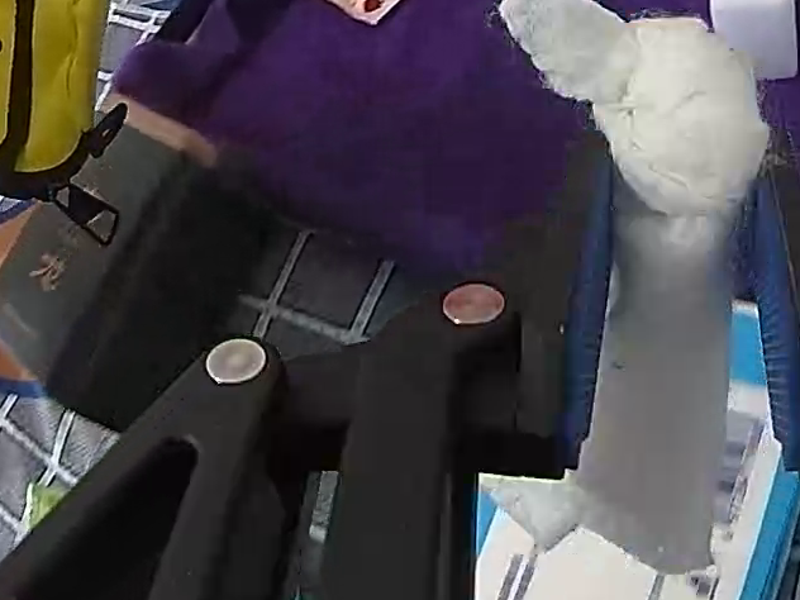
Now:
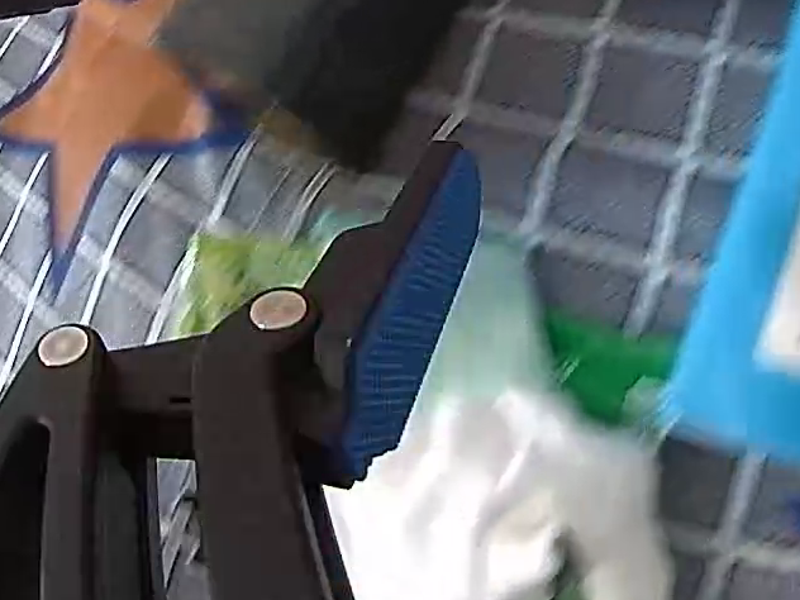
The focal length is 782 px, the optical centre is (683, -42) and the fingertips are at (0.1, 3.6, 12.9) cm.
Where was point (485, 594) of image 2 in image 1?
out of view
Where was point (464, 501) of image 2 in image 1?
out of view
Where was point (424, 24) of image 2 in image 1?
[208, 306]
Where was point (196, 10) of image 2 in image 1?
[2, 302]
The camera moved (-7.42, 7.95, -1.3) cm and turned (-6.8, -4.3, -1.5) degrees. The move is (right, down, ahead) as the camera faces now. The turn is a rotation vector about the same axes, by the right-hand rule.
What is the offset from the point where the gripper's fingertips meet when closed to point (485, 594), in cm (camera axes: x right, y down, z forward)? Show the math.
Match in image 1: out of view, so can't triangulate
Depth by eye ≈ 13.4 cm
Right of the camera ≈ -4.7 cm
Down from the camera ≈ 15.0 cm
Offset = (right, down, depth) - fingertips = (-4.7, 15.0, 13.4) - (0.1, 3.6, 12.9) = (-4.8, 11.4, 0.5) cm
Between the fingers? no
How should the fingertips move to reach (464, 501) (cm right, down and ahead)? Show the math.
Match in image 1: out of view, so can't triangulate
Depth by eye ≈ 14.4 cm
Right of the camera ≈ -5.1 cm
Down from the camera ≈ 12.6 cm
Offset = (right, down, depth) - fingertips = (-5.1, 12.6, 14.4) - (0.1, 3.6, 12.9) = (-5.2, 9.0, 1.5) cm
Between the fingers? no
